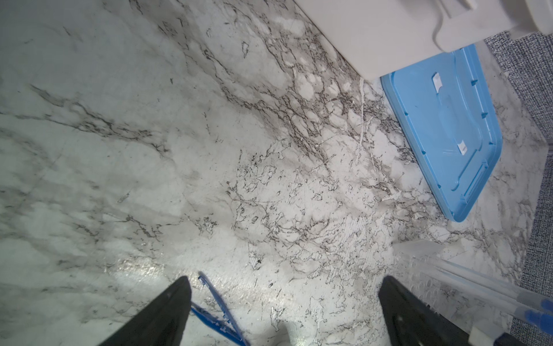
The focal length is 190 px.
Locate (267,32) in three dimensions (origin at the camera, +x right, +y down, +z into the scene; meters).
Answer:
(-0.019, -0.157, 0.224)

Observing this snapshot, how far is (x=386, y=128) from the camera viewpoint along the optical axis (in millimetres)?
310

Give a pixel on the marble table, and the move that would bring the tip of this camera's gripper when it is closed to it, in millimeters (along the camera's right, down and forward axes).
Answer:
(140,266), offset (-135, 28, 88)

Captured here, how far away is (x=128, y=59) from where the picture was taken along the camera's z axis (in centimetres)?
17.3

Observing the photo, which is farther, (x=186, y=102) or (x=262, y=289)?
(x=262, y=289)

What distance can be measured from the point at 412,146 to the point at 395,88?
0.316ft

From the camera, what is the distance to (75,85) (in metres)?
0.160

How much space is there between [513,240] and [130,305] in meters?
0.838

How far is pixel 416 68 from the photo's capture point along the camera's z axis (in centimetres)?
32.6

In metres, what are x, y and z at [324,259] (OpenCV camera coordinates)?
(0.055, 0.107, 0.268)

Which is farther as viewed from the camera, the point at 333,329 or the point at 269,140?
the point at 333,329

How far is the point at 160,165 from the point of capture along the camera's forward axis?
18.6 centimetres

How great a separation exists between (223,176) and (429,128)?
14.32 inches

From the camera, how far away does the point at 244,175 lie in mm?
219

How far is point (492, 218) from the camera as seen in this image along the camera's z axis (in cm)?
46.6

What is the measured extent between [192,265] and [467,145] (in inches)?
21.08

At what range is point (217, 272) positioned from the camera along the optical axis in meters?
0.211

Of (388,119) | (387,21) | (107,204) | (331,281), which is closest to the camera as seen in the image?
(107,204)
